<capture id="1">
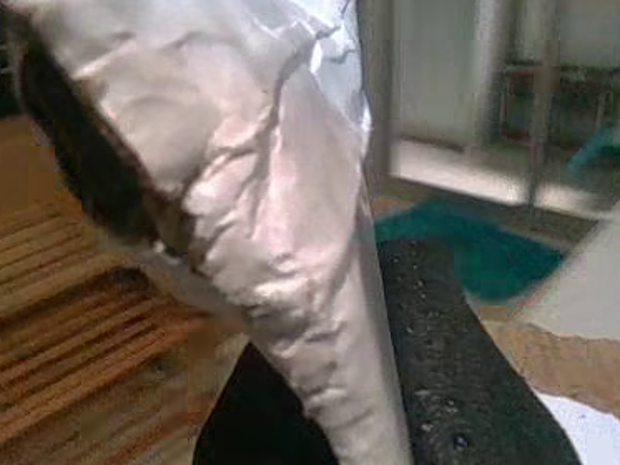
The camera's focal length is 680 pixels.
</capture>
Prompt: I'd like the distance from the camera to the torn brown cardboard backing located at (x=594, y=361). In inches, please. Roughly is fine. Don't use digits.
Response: Six inches.

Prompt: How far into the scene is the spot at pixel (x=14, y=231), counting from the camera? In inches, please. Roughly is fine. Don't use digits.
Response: Forty-one inches.

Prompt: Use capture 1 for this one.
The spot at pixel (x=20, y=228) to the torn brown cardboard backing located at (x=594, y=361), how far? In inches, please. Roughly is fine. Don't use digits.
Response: Forty-one inches.

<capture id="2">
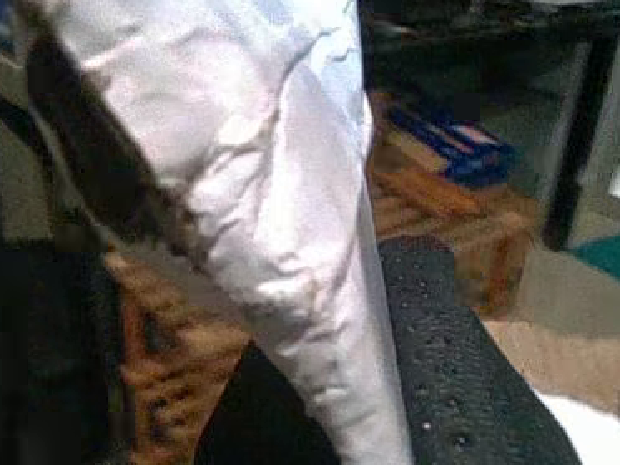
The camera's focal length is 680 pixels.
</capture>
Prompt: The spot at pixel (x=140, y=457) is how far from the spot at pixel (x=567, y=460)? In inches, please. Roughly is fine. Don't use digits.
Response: Thirty-eight inches.

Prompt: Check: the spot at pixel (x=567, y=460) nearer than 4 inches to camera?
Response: Yes.

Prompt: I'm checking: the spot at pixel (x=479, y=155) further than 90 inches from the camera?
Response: No.

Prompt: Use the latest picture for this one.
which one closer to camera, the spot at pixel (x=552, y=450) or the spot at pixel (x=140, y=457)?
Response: The spot at pixel (x=552, y=450).

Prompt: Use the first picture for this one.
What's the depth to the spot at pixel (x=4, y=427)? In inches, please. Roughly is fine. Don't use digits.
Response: Thirty-four inches.

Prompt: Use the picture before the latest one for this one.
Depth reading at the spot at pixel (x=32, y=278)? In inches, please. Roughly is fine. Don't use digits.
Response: Thirty-six inches.

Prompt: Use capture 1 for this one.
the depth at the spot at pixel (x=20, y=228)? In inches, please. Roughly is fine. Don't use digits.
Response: Forty-one inches.

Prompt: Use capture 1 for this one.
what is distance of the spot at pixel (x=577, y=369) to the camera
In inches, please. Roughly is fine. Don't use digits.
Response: Six inches.

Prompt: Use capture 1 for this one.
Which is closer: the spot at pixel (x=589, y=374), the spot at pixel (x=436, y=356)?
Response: The spot at pixel (x=436, y=356).

